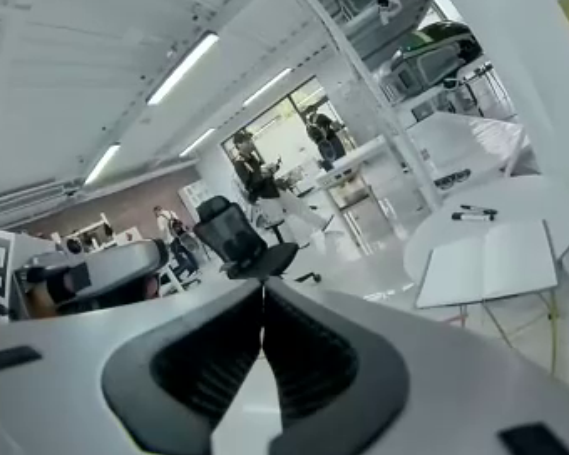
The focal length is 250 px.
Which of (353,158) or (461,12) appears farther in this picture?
(353,158)

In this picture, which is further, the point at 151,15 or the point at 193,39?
the point at 193,39

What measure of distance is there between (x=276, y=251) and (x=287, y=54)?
11.554 feet

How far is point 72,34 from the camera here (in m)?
1.274

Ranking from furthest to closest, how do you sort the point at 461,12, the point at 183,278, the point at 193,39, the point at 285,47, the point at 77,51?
the point at 183,278
the point at 285,47
the point at 193,39
the point at 77,51
the point at 461,12

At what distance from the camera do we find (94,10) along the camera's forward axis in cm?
119.9

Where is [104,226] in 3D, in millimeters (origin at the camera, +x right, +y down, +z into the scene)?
(-3344, 144, 4200)

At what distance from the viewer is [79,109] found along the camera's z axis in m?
2.274

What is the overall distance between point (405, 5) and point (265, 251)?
2.200 meters

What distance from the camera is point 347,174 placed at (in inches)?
94.20

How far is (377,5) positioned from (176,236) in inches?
182.83

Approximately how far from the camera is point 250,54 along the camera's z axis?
11.131ft

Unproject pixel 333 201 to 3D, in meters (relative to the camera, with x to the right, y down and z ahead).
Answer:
(0.500, -0.251, 2.549)

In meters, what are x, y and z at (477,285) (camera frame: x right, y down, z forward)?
(0.409, 0.144, 0.491)

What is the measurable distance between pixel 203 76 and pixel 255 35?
1.022 m

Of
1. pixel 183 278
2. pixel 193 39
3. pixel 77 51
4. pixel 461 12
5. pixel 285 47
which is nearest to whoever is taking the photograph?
pixel 461 12

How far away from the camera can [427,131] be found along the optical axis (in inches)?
77.27

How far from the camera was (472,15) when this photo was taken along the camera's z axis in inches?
22.13

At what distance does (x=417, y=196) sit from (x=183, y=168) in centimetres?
453.0

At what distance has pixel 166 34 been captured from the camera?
6.480ft

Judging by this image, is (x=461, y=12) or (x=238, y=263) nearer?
(x=461, y=12)

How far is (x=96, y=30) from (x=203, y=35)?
1.026 metres

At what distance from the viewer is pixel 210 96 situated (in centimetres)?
407.7
